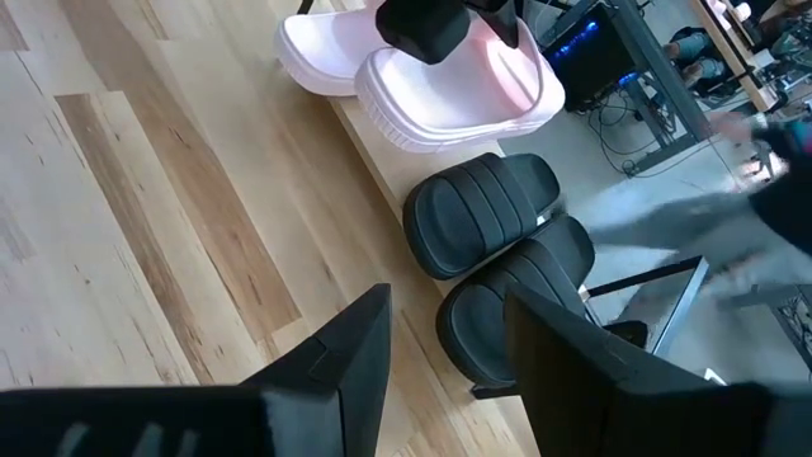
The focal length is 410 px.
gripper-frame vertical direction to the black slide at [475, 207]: Down.
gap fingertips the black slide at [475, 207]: 267 mm.
